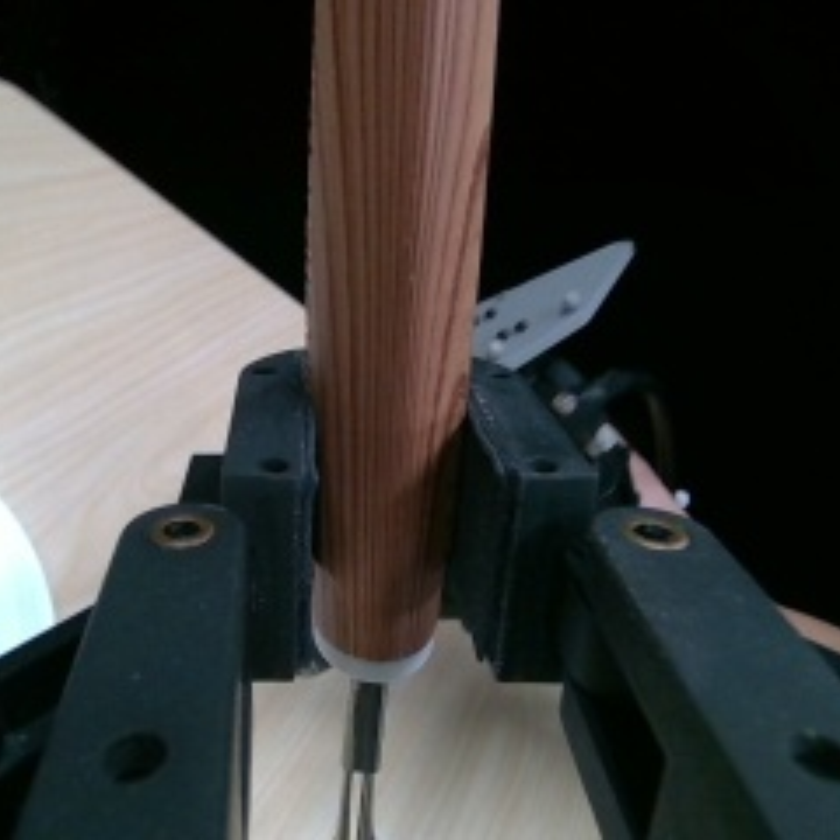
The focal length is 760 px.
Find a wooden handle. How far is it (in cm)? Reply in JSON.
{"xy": [404, 50], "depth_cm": 7.8}
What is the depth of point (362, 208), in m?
0.09
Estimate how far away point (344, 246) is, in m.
0.09
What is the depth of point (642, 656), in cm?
6.4
